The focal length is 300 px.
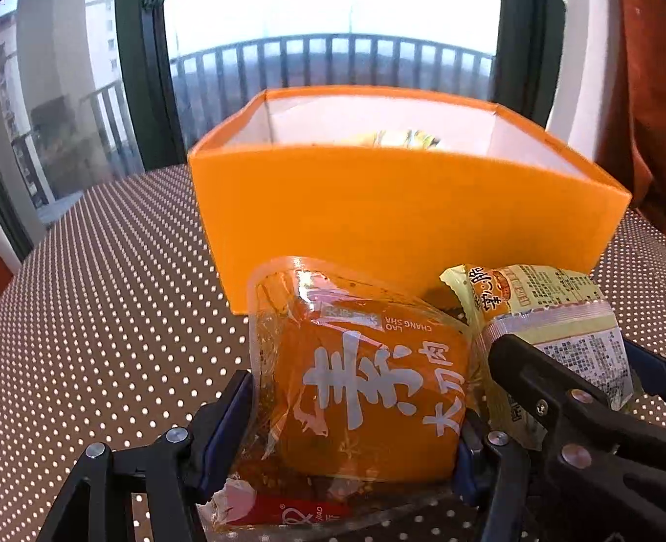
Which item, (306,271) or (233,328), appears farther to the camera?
(233,328)

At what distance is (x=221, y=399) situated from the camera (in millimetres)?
83

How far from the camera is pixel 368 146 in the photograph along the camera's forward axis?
0.410ft

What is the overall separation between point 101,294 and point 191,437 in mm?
241

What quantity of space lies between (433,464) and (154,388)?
0.173m

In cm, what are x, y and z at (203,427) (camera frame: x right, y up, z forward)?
(-3.7, -4.3, 7.0)

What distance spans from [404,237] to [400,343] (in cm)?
8.2

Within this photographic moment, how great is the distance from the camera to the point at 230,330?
19.4 cm

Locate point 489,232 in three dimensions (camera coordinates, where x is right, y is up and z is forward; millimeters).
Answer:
(89, 24, 155)

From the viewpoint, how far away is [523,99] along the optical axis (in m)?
0.488

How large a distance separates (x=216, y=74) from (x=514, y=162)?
2111mm

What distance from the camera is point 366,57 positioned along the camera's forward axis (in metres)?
1.555

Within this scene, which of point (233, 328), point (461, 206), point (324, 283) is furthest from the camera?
point (233, 328)

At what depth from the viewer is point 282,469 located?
74mm

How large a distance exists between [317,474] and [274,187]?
120 mm

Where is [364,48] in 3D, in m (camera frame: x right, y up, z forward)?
(0.190, 1.412, 1.511)

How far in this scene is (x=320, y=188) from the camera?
13.9cm

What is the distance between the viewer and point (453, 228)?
15.4 centimetres

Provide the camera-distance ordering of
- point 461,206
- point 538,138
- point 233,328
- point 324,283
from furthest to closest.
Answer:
point 538,138 > point 233,328 > point 461,206 > point 324,283

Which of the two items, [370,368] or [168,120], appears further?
[168,120]

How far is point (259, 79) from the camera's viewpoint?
64.51 inches

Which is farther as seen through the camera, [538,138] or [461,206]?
[538,138]

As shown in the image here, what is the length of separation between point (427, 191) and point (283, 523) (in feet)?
0.490
